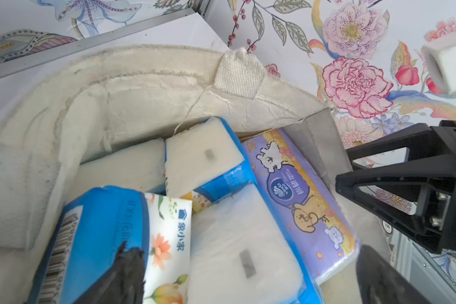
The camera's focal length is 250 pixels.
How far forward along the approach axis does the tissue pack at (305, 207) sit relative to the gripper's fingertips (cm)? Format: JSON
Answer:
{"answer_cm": 9.3}
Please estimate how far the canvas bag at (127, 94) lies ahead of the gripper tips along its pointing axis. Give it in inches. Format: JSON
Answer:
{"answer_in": 4.6}
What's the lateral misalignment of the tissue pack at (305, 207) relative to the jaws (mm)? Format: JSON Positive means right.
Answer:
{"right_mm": 45}
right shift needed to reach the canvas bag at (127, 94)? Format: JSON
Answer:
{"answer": false}
